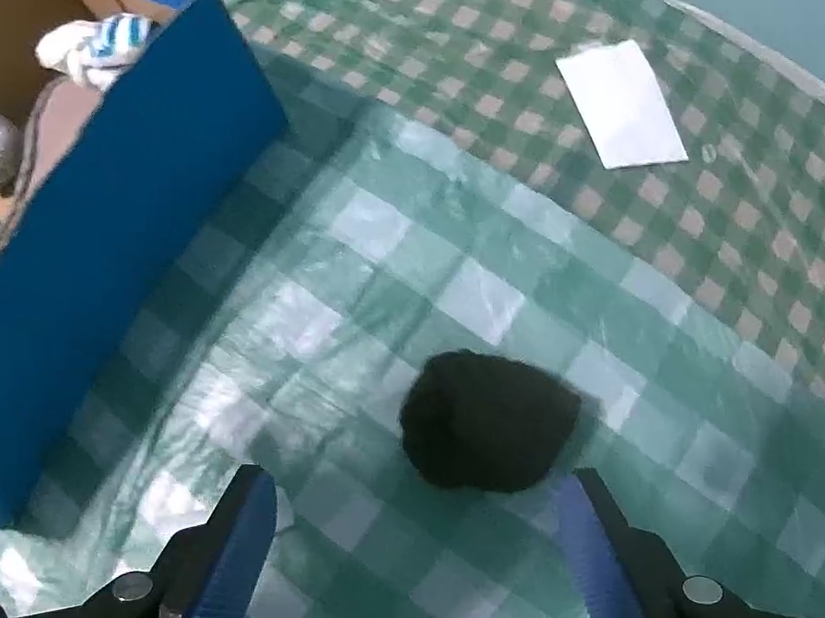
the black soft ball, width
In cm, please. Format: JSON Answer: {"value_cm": 7.2}
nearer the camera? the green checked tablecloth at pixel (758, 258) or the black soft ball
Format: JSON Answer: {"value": "black soft ball"}
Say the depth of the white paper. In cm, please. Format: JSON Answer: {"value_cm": 61.9}
